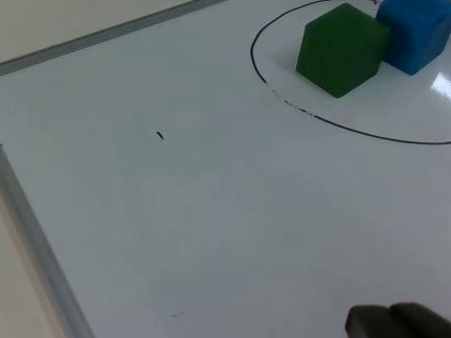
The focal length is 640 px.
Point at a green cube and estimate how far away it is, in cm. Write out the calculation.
Location: (345, 42)
Edge pixels: (320, 86), (361, 13)
Apparent size = √((361 - 320)² + (86 - 13)²) = 84 px
Physical size ≈ 6.7 cm
Distance = focal length × physical size / apparent size = 640 × 6.7 / 84 = 51.0 cm
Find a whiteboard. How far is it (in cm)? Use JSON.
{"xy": [206, 213], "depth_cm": 47.3}
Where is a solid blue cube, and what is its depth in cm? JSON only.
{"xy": [420, 18], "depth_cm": 53.3}
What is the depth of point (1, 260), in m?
0.453
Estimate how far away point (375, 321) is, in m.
0.109
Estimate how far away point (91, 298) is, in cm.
43.0
